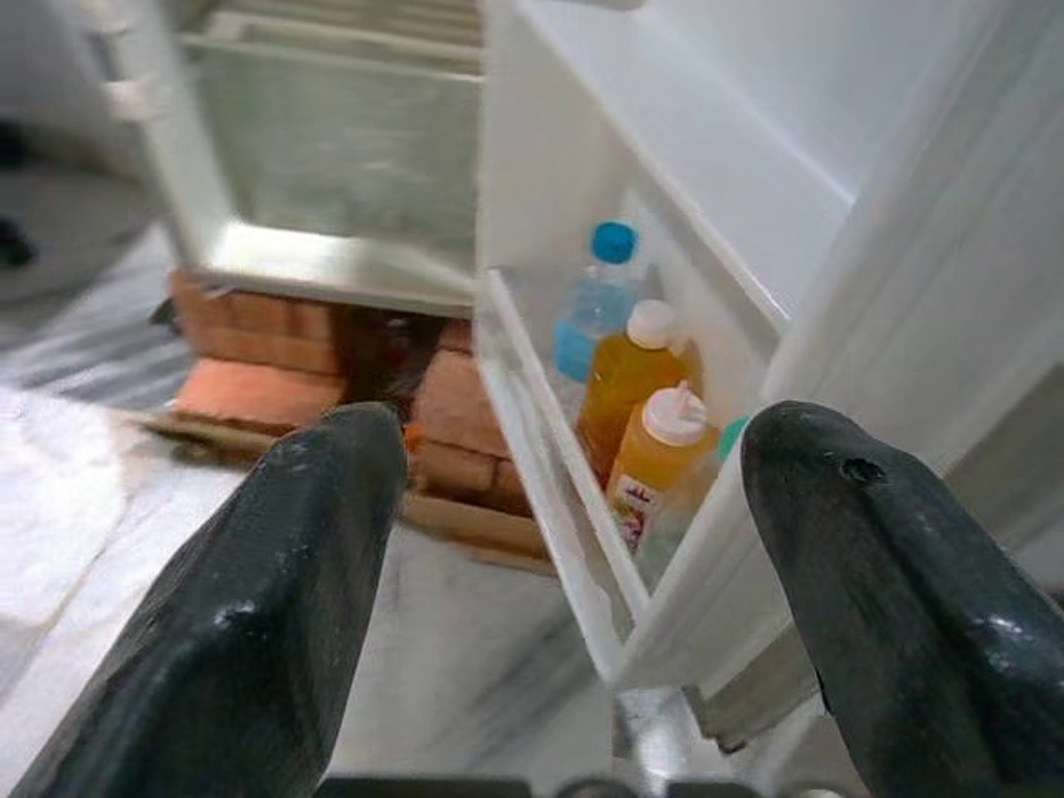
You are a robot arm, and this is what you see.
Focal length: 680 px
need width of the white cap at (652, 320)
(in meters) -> about 0.029 m
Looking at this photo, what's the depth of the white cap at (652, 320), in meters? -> about 0.421 m
